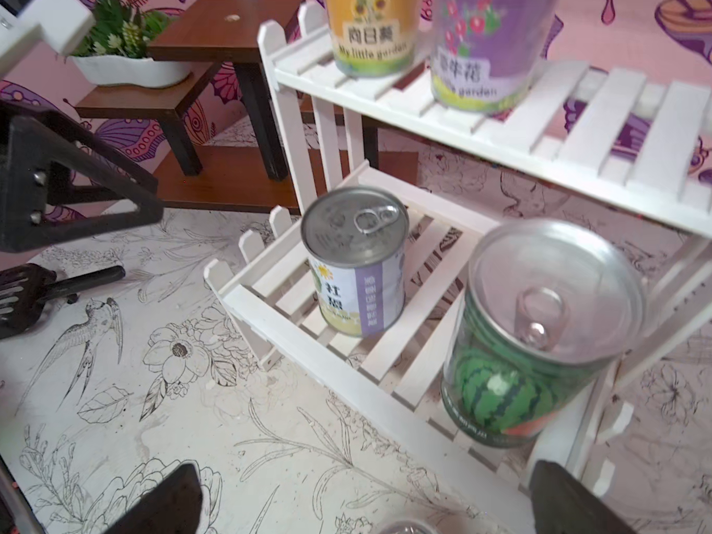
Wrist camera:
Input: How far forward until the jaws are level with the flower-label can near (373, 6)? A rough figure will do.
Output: 17 cm
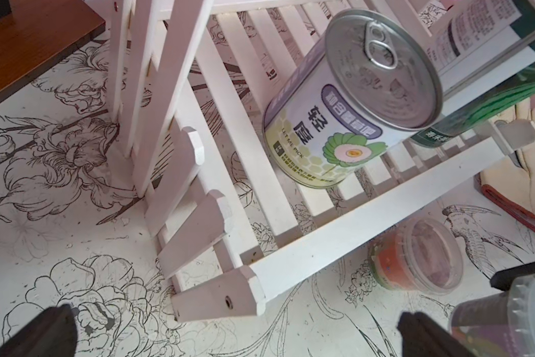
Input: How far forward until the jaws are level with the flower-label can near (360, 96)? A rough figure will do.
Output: 10 cm
